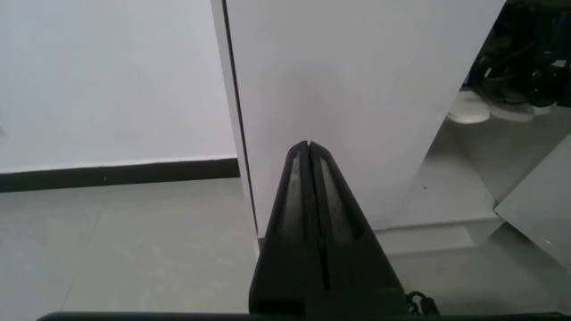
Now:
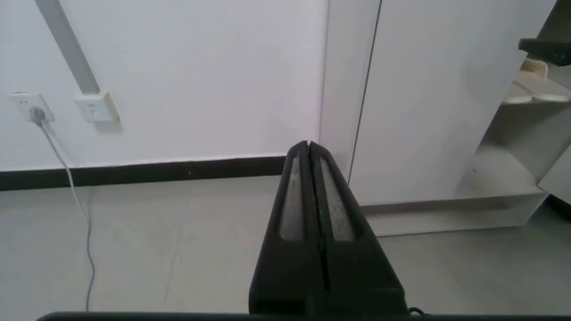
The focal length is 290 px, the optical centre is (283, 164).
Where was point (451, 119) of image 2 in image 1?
[364, 146]
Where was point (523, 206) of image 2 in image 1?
[480, 229]
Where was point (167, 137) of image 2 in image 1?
[62, 141]
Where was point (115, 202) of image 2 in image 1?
[16, 212]
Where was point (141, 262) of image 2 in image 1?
[31, 288]
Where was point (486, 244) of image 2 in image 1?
[435, 271]
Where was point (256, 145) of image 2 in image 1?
[172, 149]
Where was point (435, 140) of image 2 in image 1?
[349, 170]
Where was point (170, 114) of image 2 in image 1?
[57, 116]
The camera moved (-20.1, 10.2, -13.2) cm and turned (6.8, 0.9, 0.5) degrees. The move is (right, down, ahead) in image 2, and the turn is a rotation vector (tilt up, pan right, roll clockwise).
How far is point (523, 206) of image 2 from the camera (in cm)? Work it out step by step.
Match in image 1: (480, 229)
Lens distortion: too large to triangulate
Depth ≈ 75.5 cm
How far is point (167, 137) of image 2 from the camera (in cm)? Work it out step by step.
Match in image 1: (62, 141)
Lens distortion: small
Corrected for the turn = (62, 141) rotated by (-6.8, -0.9, -0.5) degrees = (55, 177)
Parallax in x = 55 - 167 = -112 px
Pixels from centre = 55 - 283 = -228 px
Depth = (focal length * move right - pixels from centre * move ahead) / parallax = (290 * (-20.1) - (-228) * (-13.2)) / (-112) = (-5829 - 3009.6) / (-112) = -8838.6 / (-112) = 78.9 cm
